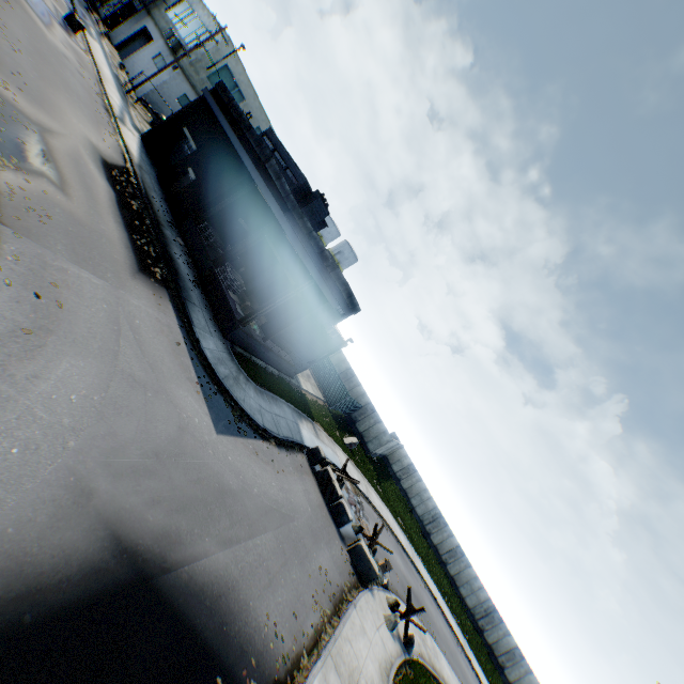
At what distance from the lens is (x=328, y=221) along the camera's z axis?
2224 inches

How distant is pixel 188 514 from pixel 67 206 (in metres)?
10.9

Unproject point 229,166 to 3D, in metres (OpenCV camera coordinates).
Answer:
(-7.07, -11.03, 21.45)

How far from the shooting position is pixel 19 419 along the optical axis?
20.6 feet

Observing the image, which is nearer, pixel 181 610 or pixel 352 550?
pixel 181 610

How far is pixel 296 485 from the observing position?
53.0 feet

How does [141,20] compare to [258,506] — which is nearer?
[258,506]

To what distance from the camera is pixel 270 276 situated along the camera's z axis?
22.8 metres

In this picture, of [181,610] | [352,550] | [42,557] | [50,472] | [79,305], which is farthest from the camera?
[352,550]

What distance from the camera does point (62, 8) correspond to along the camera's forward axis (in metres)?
25.8

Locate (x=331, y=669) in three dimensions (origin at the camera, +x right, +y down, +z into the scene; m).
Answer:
(-0.31, 9.92, 10.36)

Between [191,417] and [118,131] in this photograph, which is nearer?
[191,417]

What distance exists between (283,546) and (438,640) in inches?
779

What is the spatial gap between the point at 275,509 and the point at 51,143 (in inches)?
641

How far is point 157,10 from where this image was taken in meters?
35.3

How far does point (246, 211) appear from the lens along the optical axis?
893 inches

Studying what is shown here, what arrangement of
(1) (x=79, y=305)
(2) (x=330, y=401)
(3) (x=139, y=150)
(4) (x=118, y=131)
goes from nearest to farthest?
(1) (x=79, y=305)
(4) (x=118, y=131)
(3) (x=139, y=150)
(2) (x=330, y=401)

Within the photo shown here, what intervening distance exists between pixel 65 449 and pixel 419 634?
2226 cm

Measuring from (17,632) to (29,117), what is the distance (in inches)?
636

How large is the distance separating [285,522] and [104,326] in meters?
9.43

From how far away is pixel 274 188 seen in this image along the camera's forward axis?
2228 cm

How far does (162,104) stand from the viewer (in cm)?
3216

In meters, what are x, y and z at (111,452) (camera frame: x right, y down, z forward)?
(-5.20, 2.50, 7.71)
